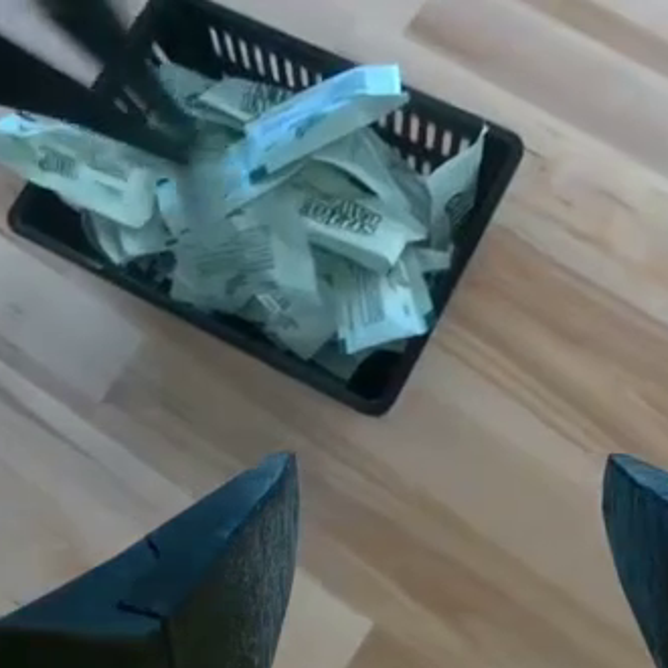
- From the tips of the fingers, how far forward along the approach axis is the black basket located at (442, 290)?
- 12.8 cm
